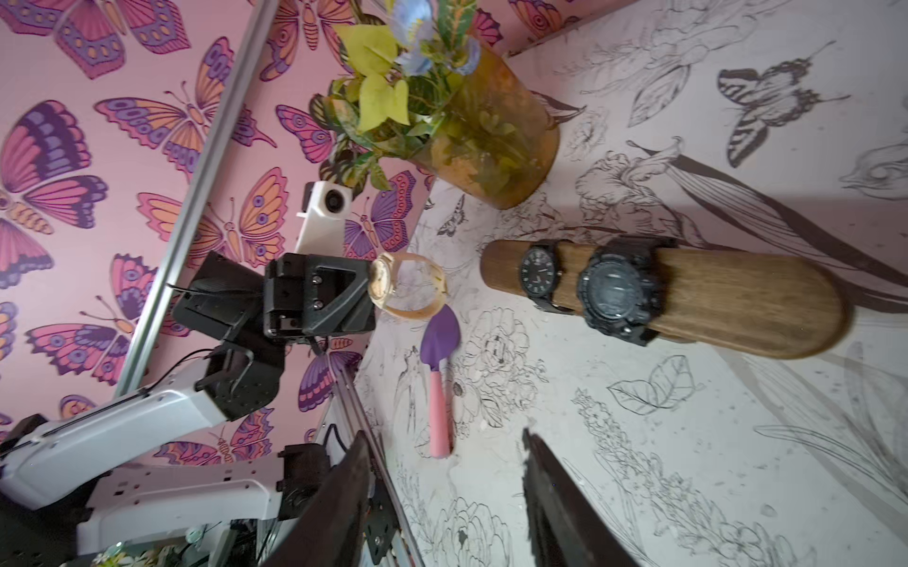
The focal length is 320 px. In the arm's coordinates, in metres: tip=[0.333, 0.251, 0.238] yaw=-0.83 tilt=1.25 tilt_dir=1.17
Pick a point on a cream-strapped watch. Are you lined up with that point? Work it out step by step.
Cream-strapped watch: at (383, 270)
Where the gripper would land, going straight down: (713, 483)
Offset right in the image ≈ -0.106 m
Offset up in the image ≈ 0.128 m
Image right, in the arm's axes = (cos(yaw), sin(yaw)) = (cos(-0.83), sin(-0.83)) = (0.675, -0.738)
Image up, in the arm's axes = (-sin(yaw), cos(yaw)) = (0.738, 0.675)
Move = offset right * image right + offset up * image up = -0.106 * (0.675, -0.738) + 0.128 * (0.738, 0.675) = (0.023, 0.165) m
Target = tip + move = (0.333, 0.251) + (0.023, 0.165) = (0.356, 0.416) m
Length of the move = sqrt(0.023^2 + 0.165^2) = 0.167 m
Lined up (within 0.02 m)? 0.167 >= 0.02, so no
